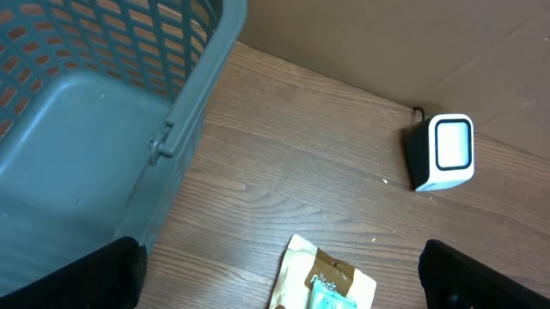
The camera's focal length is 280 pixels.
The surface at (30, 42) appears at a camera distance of 35 centimeters.
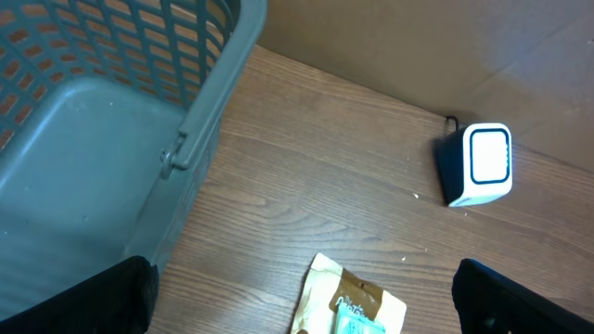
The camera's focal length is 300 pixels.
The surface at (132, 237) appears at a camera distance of 16 centimeters.
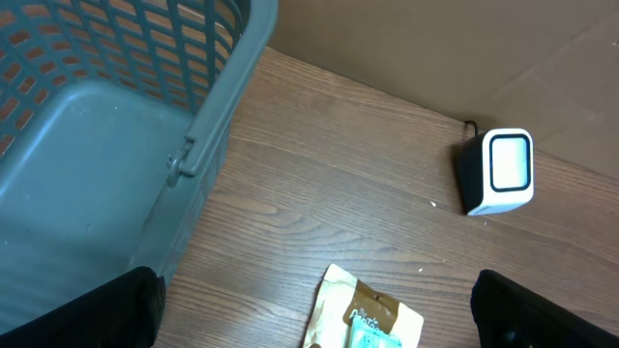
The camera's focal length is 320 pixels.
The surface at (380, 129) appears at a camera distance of 53 centimeters.
